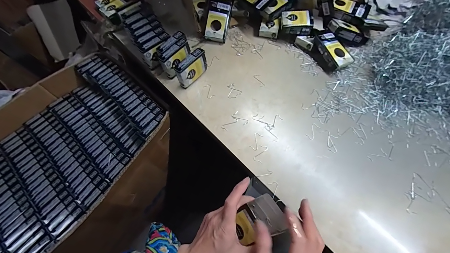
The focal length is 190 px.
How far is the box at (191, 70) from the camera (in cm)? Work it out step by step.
Edge pixels: (178, 80), (205, 55)
Physical size: about 7.9 cm
Size in pixels = sqrt((205 - 178)^2 + (80 - 55)^2) = 37 px
Distance from the camera = focal length * physical size / size in pixels = 190 * 7.9 / 37 = 40.6 cm
